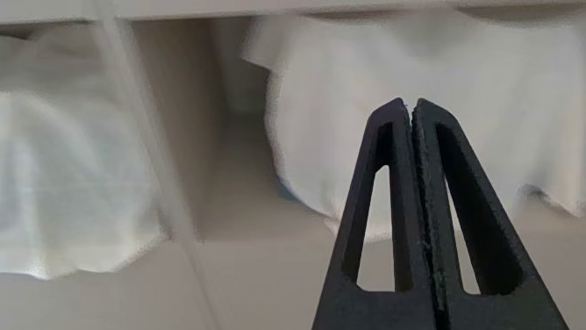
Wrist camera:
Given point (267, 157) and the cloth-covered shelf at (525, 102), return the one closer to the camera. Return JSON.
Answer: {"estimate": "cloth-covered shelf at (525, 102)"}
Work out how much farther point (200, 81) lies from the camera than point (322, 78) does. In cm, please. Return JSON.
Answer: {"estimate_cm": 16.0}
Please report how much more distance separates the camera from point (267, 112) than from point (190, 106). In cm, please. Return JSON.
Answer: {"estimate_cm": 21.2}
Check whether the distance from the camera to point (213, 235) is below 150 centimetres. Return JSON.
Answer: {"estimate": true}
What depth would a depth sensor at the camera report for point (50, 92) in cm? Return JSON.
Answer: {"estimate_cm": 91.1}
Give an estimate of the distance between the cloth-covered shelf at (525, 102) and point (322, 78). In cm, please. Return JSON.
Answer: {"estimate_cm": 29.3}
